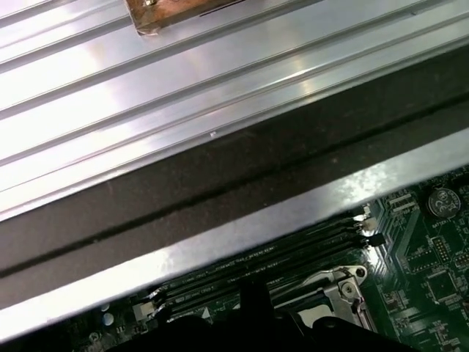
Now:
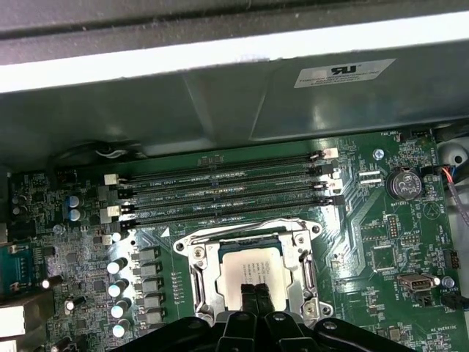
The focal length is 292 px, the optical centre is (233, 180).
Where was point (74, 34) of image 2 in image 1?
[85, 248]
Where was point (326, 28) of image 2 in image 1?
[372, 166]
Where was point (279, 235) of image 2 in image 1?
[324, 290]
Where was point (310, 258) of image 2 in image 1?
[363, 307]
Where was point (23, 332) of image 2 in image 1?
out of view
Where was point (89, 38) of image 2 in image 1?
[103, 248]
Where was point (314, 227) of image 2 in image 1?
[357, 270]
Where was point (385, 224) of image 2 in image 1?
[432, 248]
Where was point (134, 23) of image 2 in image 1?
[150, 219]
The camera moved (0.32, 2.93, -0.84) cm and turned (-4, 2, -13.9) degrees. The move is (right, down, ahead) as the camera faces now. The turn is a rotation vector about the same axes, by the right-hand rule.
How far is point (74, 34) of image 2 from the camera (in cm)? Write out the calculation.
In image 1: (85, 248)
Lens distortion: small
With the camera's turn undone = (85, 248) rotated by (4, -2, 13.9) degrees = (64, 189)
Shift in y = 189 - 34 = 155 px
Pixels from centre = 189 - 180 = 9 px
Depth = (focal length × move down - pixels from centre × move ahead) / shift = (292 × 2.93 - 9 × (-0.84)) / 155 = (855.56 - (-7.56)) / 155 = 863.12 / 155 = 5.6 cm
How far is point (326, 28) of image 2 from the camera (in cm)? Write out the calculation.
In image 1: (372, 166)
Lens distortion: small
With the camera's turn undone = (372, 166) rotated by (4, -2, 13.9) degrees = (362, 178)
Shift in y = 178 - 28 = 150 px
Pixels from centre = 178 - 180 = -2 px
Depth = (focal length × move down - pixels from centre × move ahead) / shift = (292 × 2.93 - (-2) × (-0.84)) / 150 = (855.56 - 1.68) / 150 = 853.88 / 150 = 5.7 cm
